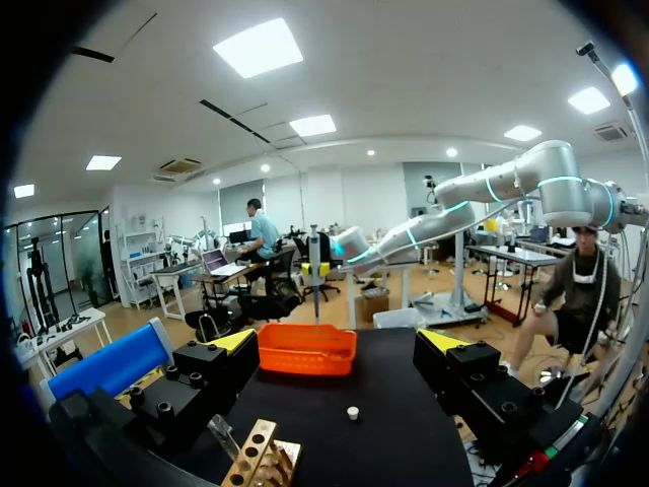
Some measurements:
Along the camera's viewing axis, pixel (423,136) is 129.0 in out.
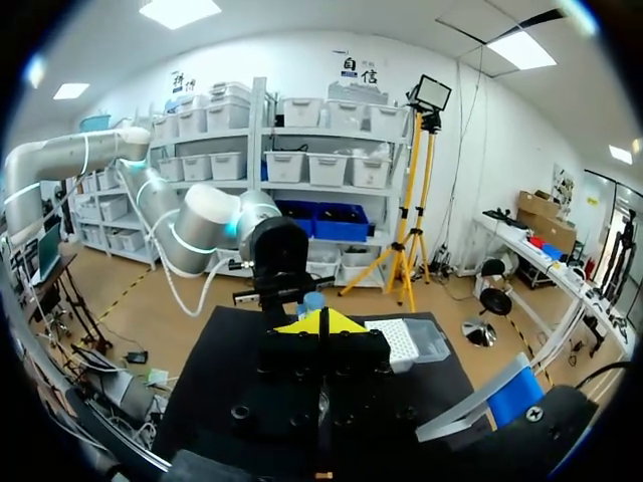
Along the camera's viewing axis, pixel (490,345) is 45.9 in out.
